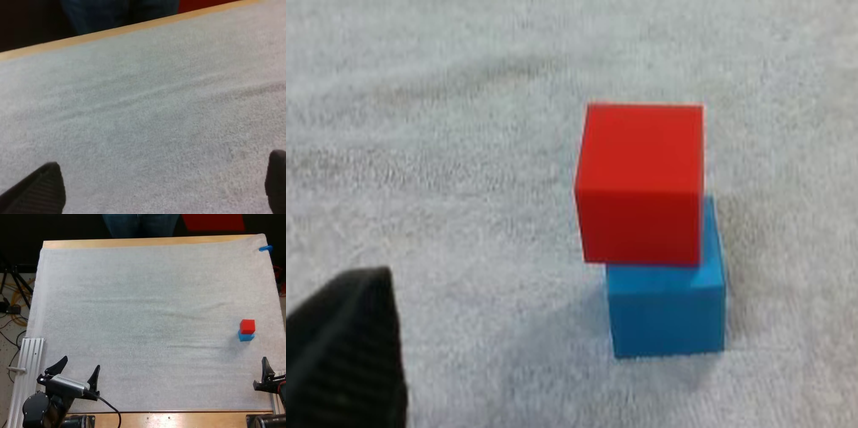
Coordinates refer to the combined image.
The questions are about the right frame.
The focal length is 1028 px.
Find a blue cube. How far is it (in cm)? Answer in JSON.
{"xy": [669, 307], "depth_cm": 32.8}
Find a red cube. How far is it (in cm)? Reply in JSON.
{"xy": [641, 183], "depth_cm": 30.6}
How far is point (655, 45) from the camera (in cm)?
46.1
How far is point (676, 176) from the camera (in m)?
0.307
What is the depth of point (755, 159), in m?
0.410
